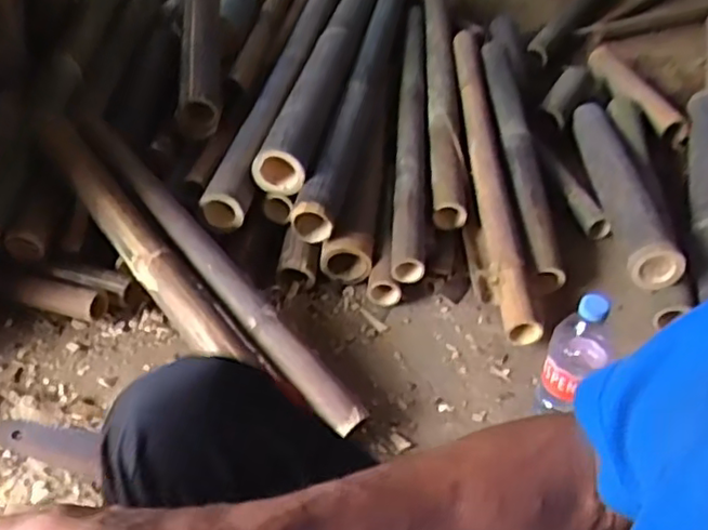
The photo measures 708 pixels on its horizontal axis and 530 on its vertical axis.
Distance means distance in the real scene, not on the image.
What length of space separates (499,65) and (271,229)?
55.3 centimetres

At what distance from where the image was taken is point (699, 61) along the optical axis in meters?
1.411

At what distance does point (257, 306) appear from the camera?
0.897m

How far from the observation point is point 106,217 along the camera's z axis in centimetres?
94.9

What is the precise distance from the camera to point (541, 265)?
3.255 feet

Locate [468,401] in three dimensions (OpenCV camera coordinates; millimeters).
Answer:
(148, 178, 903)

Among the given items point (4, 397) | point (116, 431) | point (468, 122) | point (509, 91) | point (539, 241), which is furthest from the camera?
point (509, 91)

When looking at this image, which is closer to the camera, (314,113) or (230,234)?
(230,234)

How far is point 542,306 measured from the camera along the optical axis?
40.26 inches

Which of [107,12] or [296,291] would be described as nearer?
[296,291]

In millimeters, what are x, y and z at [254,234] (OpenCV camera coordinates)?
(-151, -47, 1058)

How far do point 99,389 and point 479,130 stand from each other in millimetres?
698

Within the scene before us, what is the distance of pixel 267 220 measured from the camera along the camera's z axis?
1.063 m

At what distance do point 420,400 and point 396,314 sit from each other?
0.145 m

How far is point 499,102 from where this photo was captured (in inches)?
47.68

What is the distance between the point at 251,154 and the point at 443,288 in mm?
351

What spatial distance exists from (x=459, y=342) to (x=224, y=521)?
66.3cm

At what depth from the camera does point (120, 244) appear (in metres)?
0.934

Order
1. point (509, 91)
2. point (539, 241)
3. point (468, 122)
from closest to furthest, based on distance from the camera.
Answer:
point (539, 241) < point (468, 122) < point (509, 91)

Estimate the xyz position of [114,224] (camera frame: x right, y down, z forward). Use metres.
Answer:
(-0.323, -0.055, 0.935)

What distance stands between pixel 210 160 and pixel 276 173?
132mm

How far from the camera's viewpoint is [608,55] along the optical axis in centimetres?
134.5

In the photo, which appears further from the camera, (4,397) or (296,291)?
(296,291)
